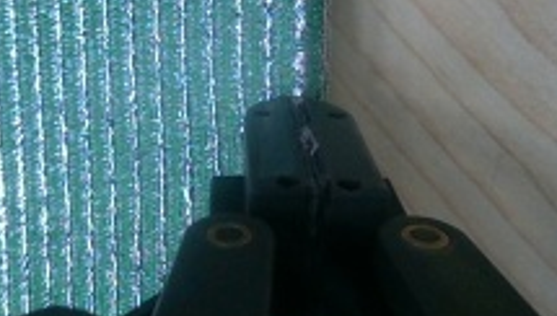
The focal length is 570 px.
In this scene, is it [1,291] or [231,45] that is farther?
[1,291]

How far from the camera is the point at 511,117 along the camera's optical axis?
125mm

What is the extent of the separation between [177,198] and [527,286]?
8.0 cm

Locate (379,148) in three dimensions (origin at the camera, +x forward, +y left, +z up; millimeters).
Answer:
(130, -23, 2)

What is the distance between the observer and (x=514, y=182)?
12.7 centimetres

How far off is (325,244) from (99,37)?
0.231 feet

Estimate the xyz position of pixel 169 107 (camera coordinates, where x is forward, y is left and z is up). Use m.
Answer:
(0.120, 0.024, 0.011)

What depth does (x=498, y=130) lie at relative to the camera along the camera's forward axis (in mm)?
125

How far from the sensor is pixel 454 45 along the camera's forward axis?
12.4 centimetres

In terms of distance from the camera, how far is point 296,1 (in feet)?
0.346

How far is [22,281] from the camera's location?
5.39 inches

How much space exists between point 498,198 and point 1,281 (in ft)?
0.395

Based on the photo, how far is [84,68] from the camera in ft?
0.398

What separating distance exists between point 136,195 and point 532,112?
0.088 m

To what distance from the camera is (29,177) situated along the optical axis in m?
0.130

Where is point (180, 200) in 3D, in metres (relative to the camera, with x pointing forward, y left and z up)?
(0.125, 0.022, -0.009)

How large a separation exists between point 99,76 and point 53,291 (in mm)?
55

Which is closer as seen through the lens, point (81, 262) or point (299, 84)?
point (299, 84)

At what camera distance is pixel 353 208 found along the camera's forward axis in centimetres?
7.9
